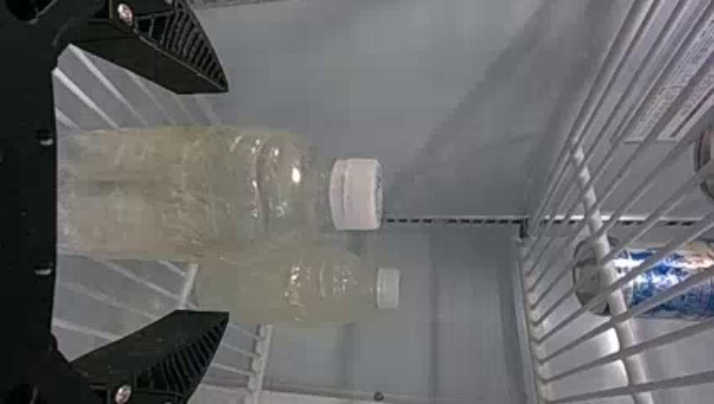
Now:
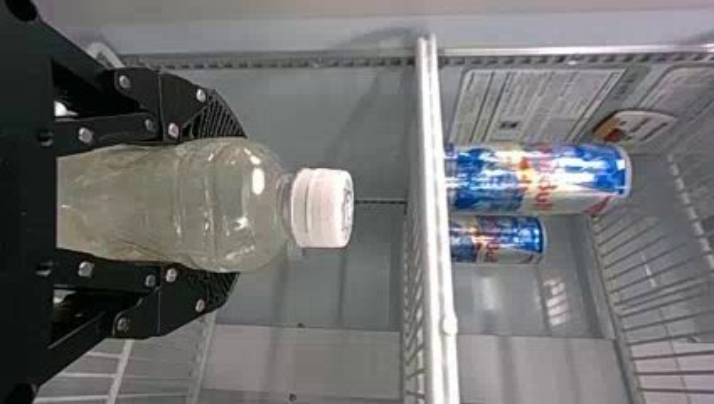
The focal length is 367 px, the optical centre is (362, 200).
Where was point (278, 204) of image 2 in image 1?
moved
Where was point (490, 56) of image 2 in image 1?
out of view
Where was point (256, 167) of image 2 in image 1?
moved
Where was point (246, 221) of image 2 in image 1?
moved
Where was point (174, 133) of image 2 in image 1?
moved
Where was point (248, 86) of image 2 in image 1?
[326, 33]
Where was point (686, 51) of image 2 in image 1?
out of view
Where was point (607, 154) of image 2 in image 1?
out of view
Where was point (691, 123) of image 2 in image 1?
out of view
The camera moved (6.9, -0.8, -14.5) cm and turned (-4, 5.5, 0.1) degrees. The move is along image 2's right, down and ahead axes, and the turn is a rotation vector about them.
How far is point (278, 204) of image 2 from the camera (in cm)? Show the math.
Same point in image 1: it moved, so can't triangulate
Depth by eye: about 14.0 cm
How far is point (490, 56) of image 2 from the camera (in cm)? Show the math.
Same point in image 1: out of view, so can't triangulate
Depth by eye: about 31.5 cm
